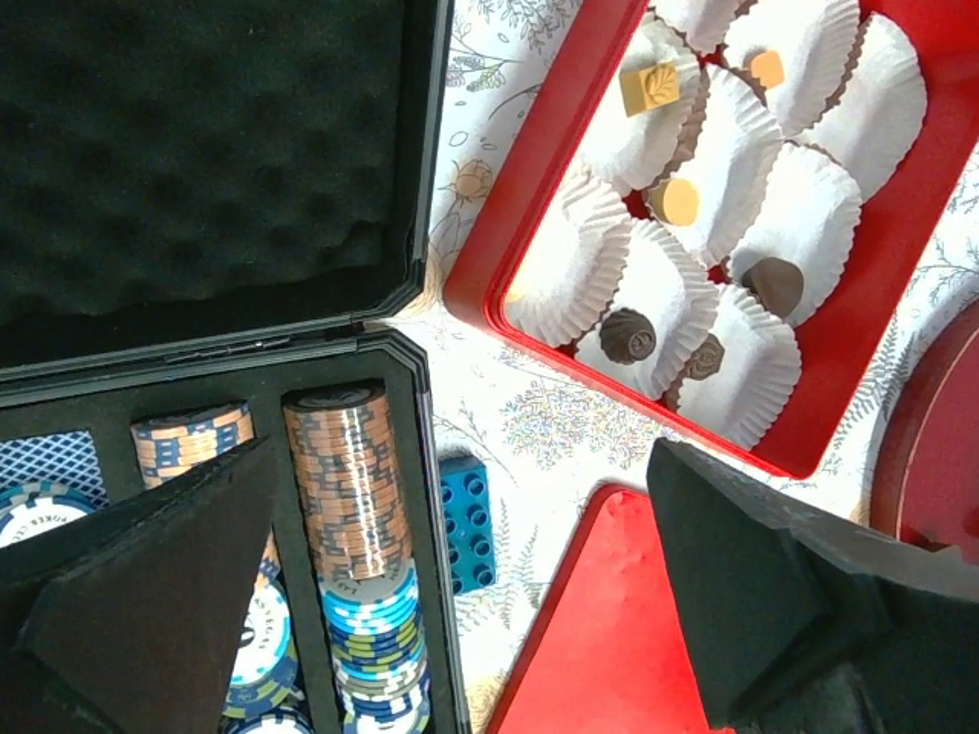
**Question:** Turning the picture 90 degrees clockwise into portrait, which half would hold the red box at <964, 42>, the top or bottom?
**Answer:** Bottom.

**Question:** If this photo were placed immediately to the left of another photo, would the black case at <126, 175> be closer to the join than to this photo's outer edge?
**Answer:** No.

